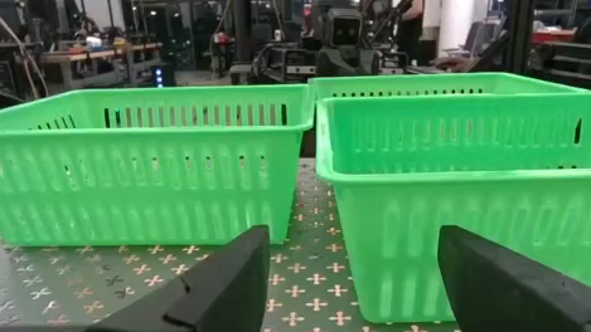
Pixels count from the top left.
[request] distance from camera to the surface at x=349, y=160?
[reply] 10.8 inches
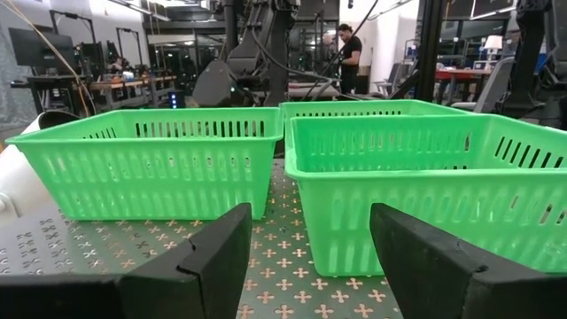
[request] distance from camera to the surface at x=53, y=44?
[reply] 145.4 inches
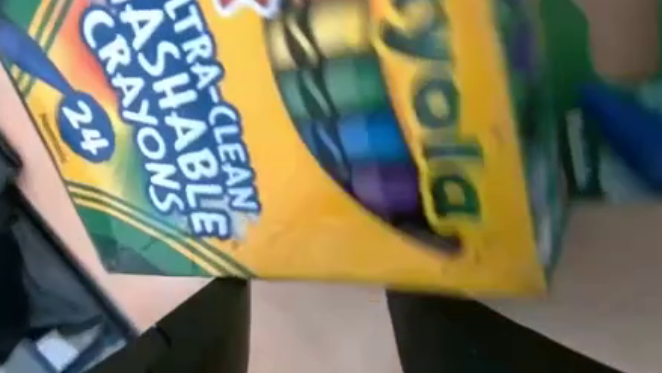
[request] distance from camera to the surface at x=235, y=38?
[reply] 2.6 inches
